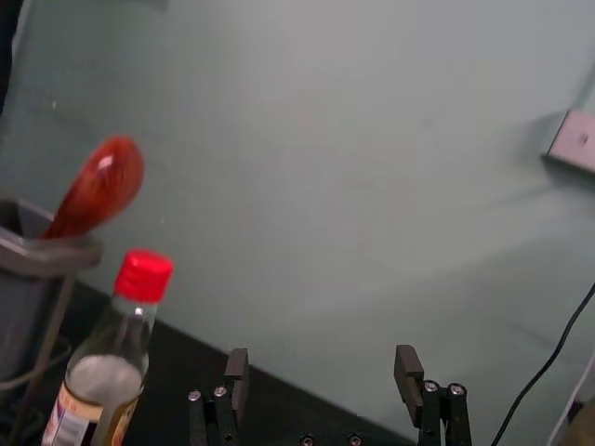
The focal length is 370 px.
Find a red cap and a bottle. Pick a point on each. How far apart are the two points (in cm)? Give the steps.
Red cap: pixel (145, 271), depth ≈ 20.8 cm
Bottle: pixel (106, 371), depth ≈ 21.4 cm
Difference in the image plane ≈ 6.5 cm
Depth difference = 21.4 - 20.8 = 0.6 cm
Distance = sqrt(difference in the image plane^2 + depth difference^2) = sqrt(6.5^2 + 0.6^2) = 6.5 cm
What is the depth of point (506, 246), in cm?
71.3
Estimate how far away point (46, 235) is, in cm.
21.5
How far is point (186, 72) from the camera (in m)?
0.74
